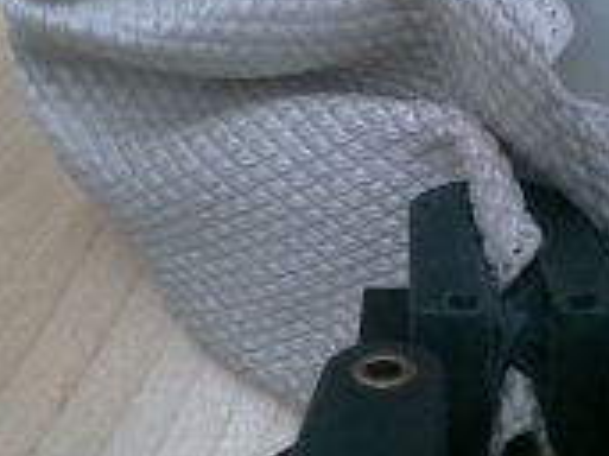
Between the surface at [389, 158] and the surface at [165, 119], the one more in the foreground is the surface at [389, 158].
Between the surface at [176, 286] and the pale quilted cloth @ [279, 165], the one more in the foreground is the pale quilted cloth @ [279, 165].
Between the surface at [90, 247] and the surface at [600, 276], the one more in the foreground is the surface at [600, 276].
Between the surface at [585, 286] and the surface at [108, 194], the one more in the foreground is the surface at [585, 286].
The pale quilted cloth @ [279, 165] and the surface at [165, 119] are 3 cm apart.
